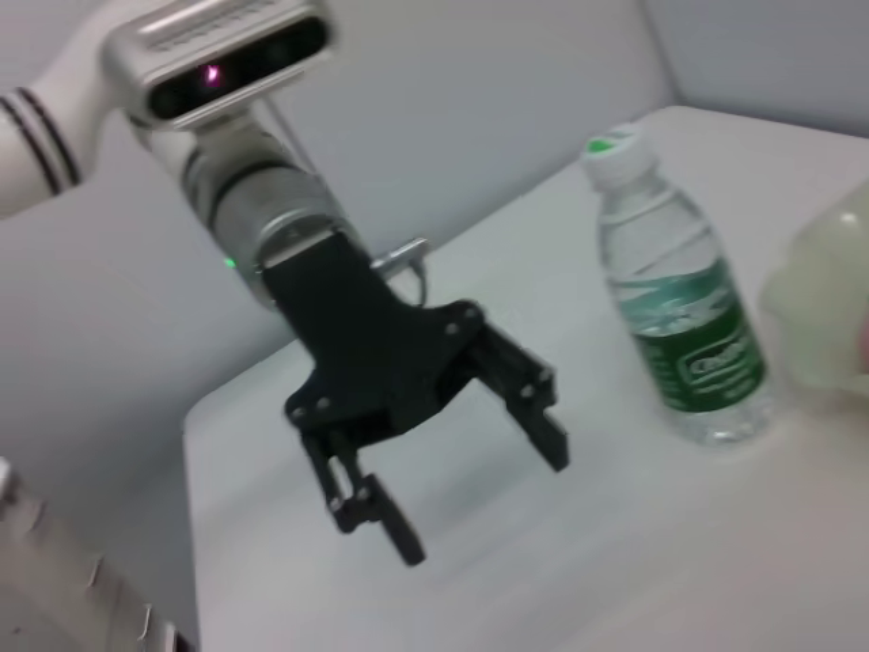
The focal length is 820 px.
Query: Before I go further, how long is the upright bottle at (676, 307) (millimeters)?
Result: ~176 mm
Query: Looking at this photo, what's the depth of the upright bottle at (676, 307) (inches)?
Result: ~15.7 in
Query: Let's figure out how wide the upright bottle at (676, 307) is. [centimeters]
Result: ~5.6 cm
